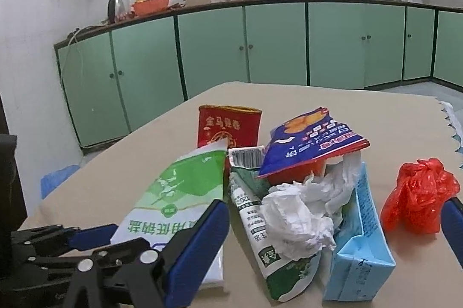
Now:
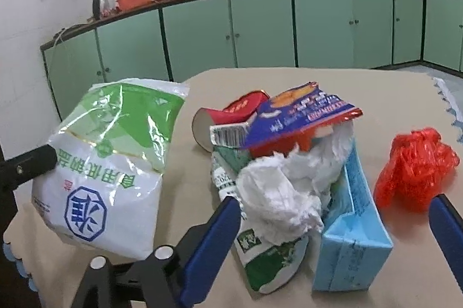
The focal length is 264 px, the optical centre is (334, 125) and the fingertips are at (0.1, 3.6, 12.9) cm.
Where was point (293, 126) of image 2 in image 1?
[307, 154]
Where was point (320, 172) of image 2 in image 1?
[332, 196]
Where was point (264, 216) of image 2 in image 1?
[285, 237]
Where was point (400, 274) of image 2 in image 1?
[400, 288]
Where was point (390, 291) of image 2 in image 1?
[390, 303]
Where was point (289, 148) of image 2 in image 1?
[304, 175]
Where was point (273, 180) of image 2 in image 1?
[292, 206]
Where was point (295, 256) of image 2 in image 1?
[310, 270]
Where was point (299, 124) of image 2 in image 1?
[312, 153]
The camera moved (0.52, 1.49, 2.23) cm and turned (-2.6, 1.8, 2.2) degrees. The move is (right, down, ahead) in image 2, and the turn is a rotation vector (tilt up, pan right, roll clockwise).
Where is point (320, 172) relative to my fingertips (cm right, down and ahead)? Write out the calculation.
Match in image 1: (332, 196)
Lens distortion: too large to triangulate
Depth by eye: about 16.8 cm
Right of the camera = (x - centre x) * depth / focal length = (320 - 334) * 16.8 / 264 = -0.9 cm
Down from the camera = (y - centre y) * depth / focal length = (172 - 125) * 16.8 / 264 = 3.0 cm
Offset = (right, down, depth) - fingertips = (-0.9, 3.0, 16.8) - (0.1, 3.6, 12.9) = (-1.0, -0.6, 3.9) cm
Between the fingers? no
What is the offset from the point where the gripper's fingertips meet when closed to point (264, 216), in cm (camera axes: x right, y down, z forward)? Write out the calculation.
Match in image 1: (285, 237)
Lens distortion: large, but it mostly cancels out here
With the camera's turn undone = (285, 237) rotated by (2.6, -1.8, -2.2) degrees = (281, 226)
Disparity in x = 281 - 264 = 17 px
Pixels from centre = 281 - 334 = -53 px
Depth = (focal length * move right - pixels from centre * move ahead) / disparity = (264 * 0.52 - (-53) * 2.23) / 17 = (137.28 - (-118.19)) / 17 = 255.47 / 17 = 15.0 cm
Right of the camera: about -4.3 cm
Down from the camera: about 5.6 cm
Offset = (right, down, depth) - fingertips = (-4.3, 5.6, 15.0) - (0.1, 3.6, 12.9) = (-4.4, 2.0, 2.1) cm
Between the fingers? no
